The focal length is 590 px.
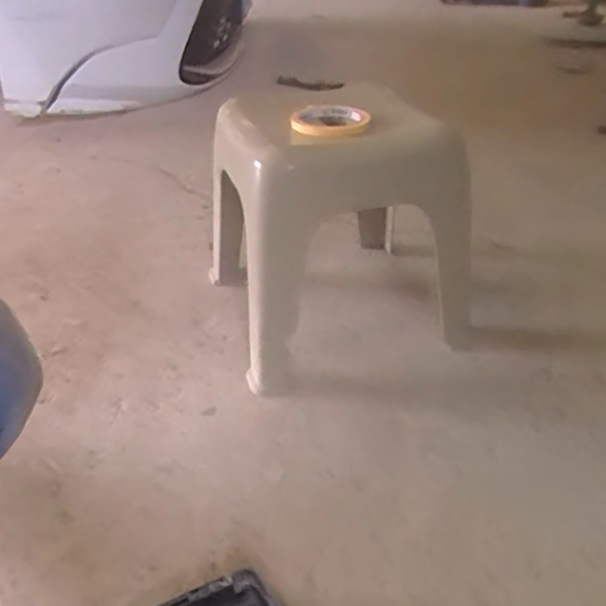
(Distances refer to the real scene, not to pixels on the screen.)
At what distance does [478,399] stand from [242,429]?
30.3cm

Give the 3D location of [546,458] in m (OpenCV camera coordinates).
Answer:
(0.283, 0.180, 0.683)

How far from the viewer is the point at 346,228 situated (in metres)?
1.135

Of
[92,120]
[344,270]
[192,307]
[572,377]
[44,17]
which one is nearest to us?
[572,377]

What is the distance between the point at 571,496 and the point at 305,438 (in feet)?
0.971

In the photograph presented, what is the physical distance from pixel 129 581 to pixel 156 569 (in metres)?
0.025

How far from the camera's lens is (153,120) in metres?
1.698

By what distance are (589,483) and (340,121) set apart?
514 mm

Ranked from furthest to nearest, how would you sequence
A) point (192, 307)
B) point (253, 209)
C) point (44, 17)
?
point (44, 17)
point (192, 307)
point (253, 209)

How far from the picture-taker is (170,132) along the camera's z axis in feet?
5.322

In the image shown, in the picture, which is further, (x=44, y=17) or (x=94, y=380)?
(x=44, y=17)

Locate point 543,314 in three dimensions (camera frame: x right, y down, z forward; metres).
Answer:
(0.356, 0.017, 0.872)

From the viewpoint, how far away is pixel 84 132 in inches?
67.72

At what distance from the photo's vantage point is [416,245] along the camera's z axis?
3.642 ft

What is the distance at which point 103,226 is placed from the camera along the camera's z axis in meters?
1.202

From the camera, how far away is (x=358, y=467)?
66.6 centimetres

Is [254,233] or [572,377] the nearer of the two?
[254,233]

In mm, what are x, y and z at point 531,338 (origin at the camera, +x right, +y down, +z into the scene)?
(327, 50, 845)

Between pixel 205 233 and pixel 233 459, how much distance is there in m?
0.575

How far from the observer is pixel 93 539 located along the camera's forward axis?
589 mm

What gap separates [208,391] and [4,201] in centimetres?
89.4

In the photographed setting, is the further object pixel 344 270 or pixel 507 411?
pixel 344 270

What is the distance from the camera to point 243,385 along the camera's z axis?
2.552 feet
